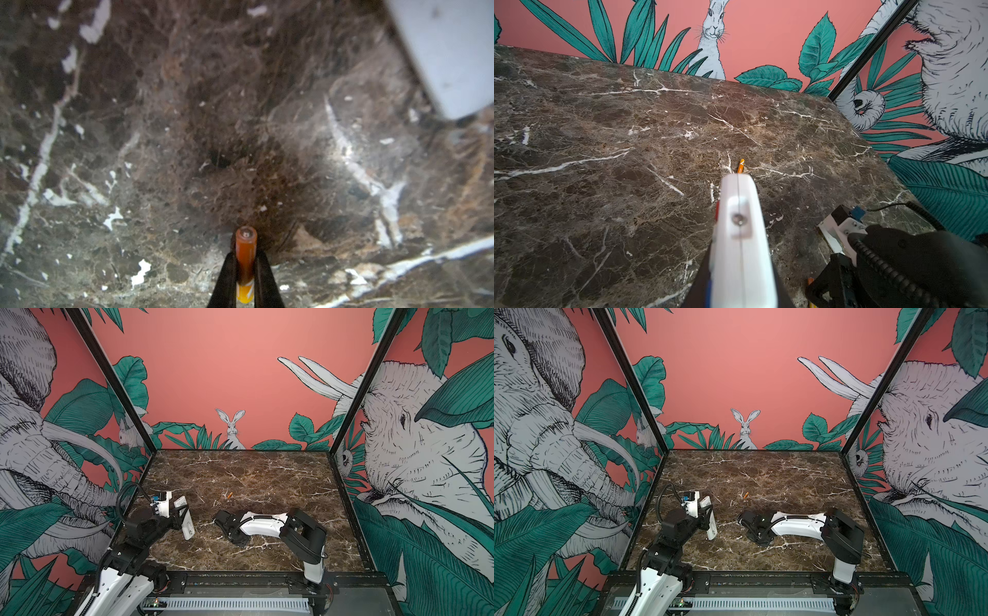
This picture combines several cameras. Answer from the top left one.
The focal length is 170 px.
(1) Find the depth of the orange battery at (246, 248). (in cm) Answer in JSON.
Solution: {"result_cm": 8.2}
(2) For this image, determine the depth of point (181, 221). (in cm) Answer in JSON.
Solution: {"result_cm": 9.6}
(3) How much distance separates the camera from point (318, 218)? (in cm) Answer in JSON.
Solution: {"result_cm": 8.1}
(4) Which is farther away in this picture, point (437, 289) or point (373, 115)? Answer in JSON.
Solution: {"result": "point (437, 289)"}
(5) Distance of the orange battery at (246, 248) relative to point (318, 218)? (in cm) Answer in JSON.
Solution: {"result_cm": 3.7}
(6) I'm trying to figure out how much farther back point (165, 294) is than point (136, 113). Any idea? (in cm) Answer in JSON.
Solution: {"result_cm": 4.7}
